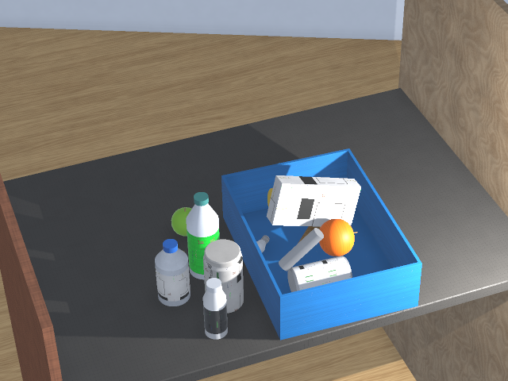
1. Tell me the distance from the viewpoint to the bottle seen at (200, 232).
2.49m
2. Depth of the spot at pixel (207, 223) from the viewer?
2.48m
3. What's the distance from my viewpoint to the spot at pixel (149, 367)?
2.38m
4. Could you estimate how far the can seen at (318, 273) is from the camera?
2.49m
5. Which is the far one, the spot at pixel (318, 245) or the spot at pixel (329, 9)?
the spot at pixel (329, 9)
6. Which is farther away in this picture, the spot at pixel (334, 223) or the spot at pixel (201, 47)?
the spot at pixel (201, 47)
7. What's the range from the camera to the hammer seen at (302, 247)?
2.47m
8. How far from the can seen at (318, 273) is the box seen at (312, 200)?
0.15m
